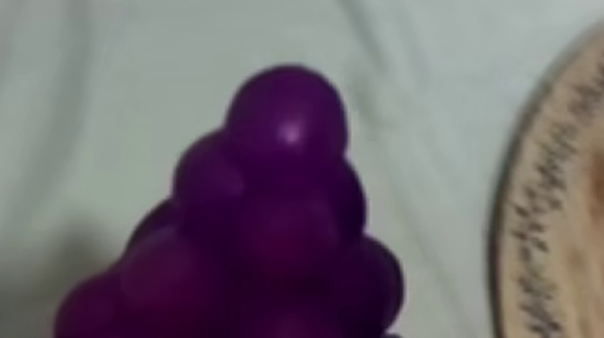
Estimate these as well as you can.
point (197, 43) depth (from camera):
41 cm
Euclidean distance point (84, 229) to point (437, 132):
20 cm
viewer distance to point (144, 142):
40 cm
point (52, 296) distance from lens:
39 cm
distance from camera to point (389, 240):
38 cm
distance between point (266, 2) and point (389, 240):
15 cm
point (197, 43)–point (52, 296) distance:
17 cm
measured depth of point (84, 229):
39 cm
